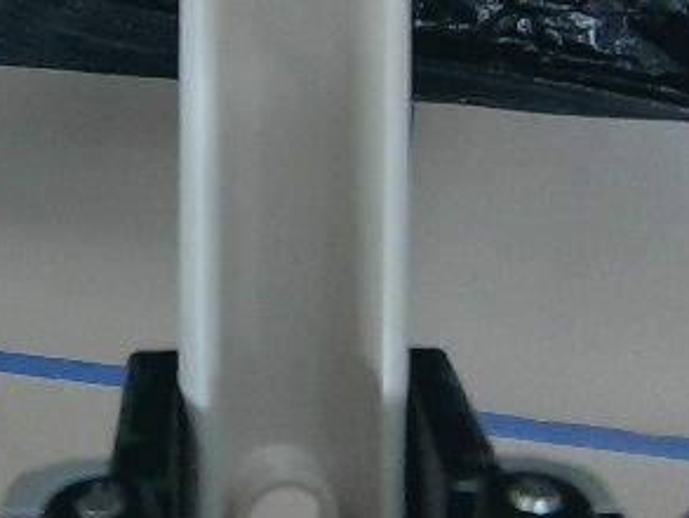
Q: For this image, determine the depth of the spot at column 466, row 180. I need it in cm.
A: Roughly 42.5 centimeters.
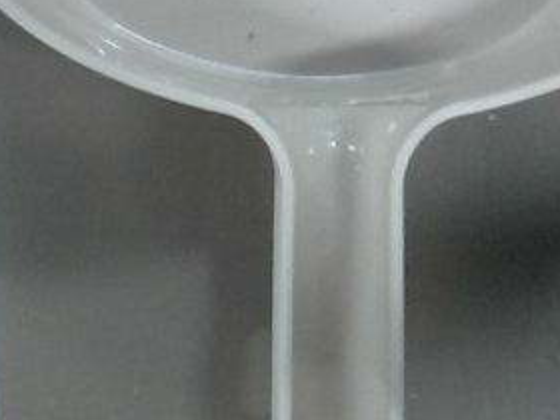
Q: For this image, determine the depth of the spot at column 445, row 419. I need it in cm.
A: Roughly 29.8 centimeters.
